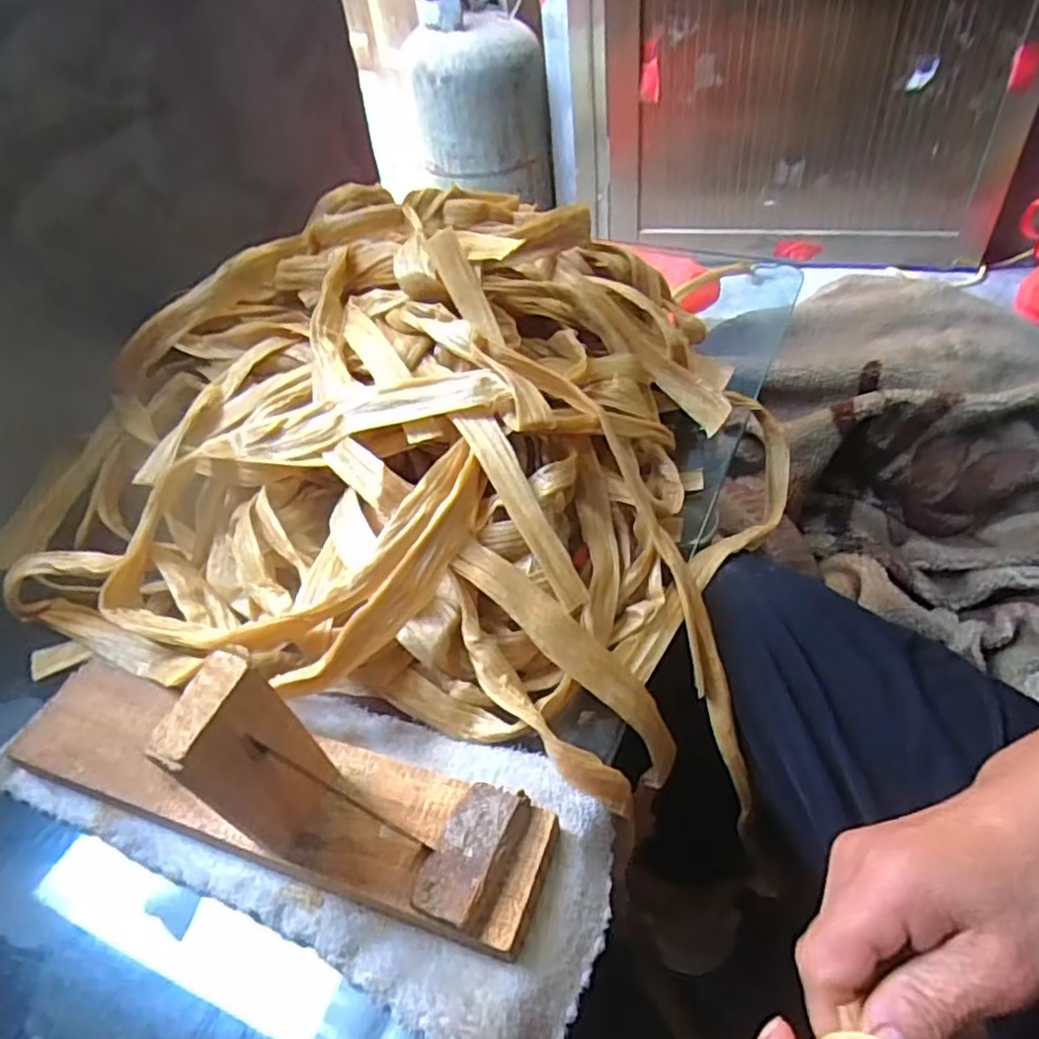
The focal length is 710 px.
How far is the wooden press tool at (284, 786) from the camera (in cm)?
30.6
